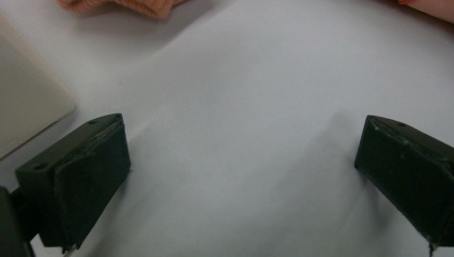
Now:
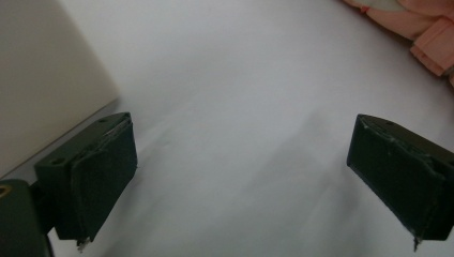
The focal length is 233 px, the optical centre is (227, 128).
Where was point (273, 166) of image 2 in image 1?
[243, 193]
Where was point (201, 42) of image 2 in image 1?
[168, 46]
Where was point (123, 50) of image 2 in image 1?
[79, 58]
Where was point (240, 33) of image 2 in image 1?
[213, 35]
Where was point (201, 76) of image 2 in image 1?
[166, 86]
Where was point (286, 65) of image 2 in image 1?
[264, 72]
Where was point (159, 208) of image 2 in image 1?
[106, 246]
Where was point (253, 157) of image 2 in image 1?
[220, 183]
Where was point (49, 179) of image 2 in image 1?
on the gripper
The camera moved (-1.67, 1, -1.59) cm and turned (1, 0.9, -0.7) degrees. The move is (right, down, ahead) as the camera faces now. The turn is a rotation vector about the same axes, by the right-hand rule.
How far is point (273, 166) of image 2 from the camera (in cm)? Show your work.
In image 1: (243, 193)
Lens distortion: small
Without the rotation = (243, 193) rotated by (-1, -0.9, 0.7) degrees = (239, 198)
Shift in x = 239 - 273 = -34 px
Pixels from centre = 239 - 227 = 12 px
Depth = (focal length * move right - pixels from centre * move ahead) / shift = (233 * (-1.67) - 12 * (-1.59)) / (-34) = (-389.11 - (-19.08)) / (-34) = -370.03 / (-34) = 10.9 cm
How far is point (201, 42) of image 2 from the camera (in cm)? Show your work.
In image 1: (168, 46)
Lens distortion: small
Without the rotation = (168, 46) rotated by (-1, -0.9, 0.7) degrees = (165, 49)
Shift in x = 165 - 201 = -36 px
Pixels from centre = 165 - 227 = -62 px
Depth = (focal length * move right - pixels from centre * move ahead) / shift = (233 * (-1.67) - (-62) * (-1.59)) / (-36) = (-389.11 - 98.58) / (-36) = -487.69 / (-36) = 13.5 cm
